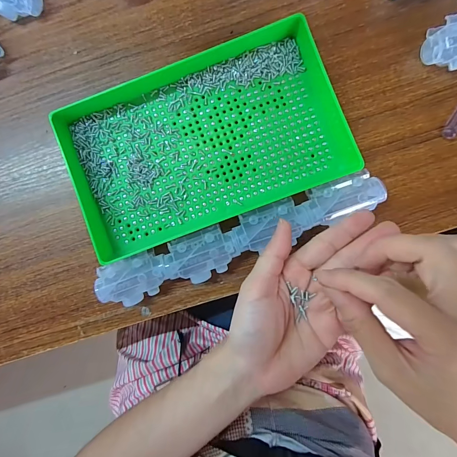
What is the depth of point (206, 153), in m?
0.258
